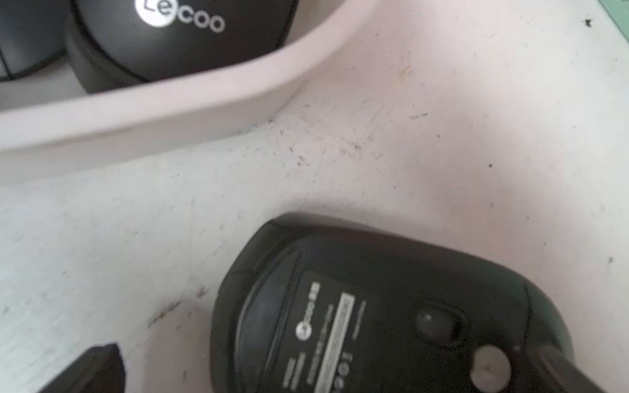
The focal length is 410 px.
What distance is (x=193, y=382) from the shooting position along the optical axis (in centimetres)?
12.3

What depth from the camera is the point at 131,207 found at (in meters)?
0.126

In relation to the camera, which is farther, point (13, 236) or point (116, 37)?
point (13, 236)

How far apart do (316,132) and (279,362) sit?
0.221 feet

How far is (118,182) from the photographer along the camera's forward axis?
0.126 metres

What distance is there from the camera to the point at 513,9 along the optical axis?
6.40 inches

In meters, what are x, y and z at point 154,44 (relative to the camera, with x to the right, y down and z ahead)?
(-0.038, -0.034, 0.095)

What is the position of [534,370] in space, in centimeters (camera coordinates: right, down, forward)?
(5.0, 3.6, 9.6)

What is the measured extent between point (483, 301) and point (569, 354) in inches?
1.03

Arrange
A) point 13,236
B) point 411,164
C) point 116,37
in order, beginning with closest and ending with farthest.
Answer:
point 116,37 < point 13,236 < point 411,164

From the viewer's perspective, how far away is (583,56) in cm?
16.5

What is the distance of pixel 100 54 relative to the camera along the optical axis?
95mm

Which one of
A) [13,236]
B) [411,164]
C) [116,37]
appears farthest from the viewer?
[411,164]

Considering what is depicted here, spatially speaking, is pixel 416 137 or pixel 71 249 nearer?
pixel 71 249

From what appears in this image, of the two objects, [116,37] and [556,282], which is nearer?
[116,37]

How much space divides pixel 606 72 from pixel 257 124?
15.0 cm

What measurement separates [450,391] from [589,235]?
3.56 inches

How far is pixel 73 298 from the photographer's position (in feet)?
0.397

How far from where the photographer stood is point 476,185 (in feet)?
0.483

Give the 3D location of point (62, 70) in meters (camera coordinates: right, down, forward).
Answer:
(-0.078, -0.037, 0.127)

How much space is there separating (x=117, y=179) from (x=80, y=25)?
0.150 ft

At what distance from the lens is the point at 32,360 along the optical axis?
0.118 m

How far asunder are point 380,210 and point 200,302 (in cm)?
6.2
